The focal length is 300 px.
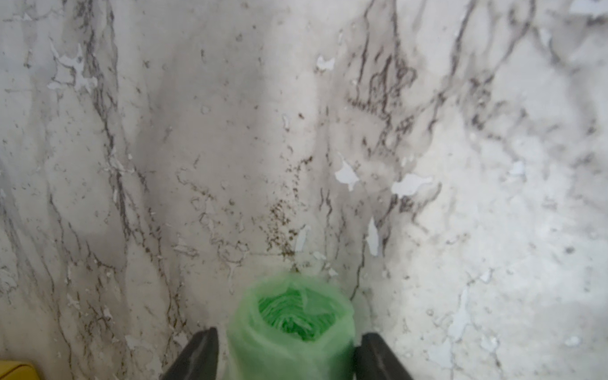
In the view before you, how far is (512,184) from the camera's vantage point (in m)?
0.093

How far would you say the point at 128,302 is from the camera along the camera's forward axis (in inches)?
5.99

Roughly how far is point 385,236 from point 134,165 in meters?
0.110

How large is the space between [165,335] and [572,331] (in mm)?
162

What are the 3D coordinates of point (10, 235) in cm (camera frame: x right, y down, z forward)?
(-17.5, 2.5, 16.7)

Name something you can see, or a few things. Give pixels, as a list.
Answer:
- green roll (288, 369)

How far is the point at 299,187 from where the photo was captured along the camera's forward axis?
111mm

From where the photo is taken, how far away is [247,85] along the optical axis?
0.349 ft

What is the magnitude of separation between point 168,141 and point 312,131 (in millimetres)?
62

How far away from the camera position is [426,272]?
0.349 feet

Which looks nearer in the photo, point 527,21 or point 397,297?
point 527,21

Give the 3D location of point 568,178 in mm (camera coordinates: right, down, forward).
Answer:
(73, -3, 89)

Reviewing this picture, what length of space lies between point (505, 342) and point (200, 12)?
14.8 centimetres

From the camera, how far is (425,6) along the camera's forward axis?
0.087m

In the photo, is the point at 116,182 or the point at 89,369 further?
the point at 89,369

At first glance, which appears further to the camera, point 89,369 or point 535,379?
point 89,369

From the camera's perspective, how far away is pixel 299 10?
0.313ft

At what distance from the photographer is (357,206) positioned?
10.7 cm
